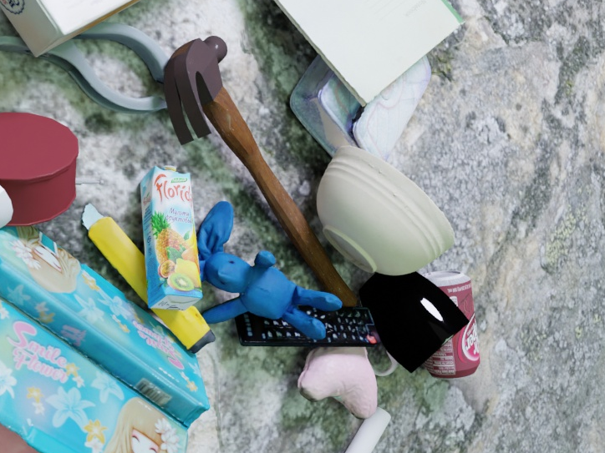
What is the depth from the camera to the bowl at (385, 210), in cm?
76.7
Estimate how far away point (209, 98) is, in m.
0.73
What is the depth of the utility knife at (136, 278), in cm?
66.9
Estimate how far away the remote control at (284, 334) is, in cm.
76.1
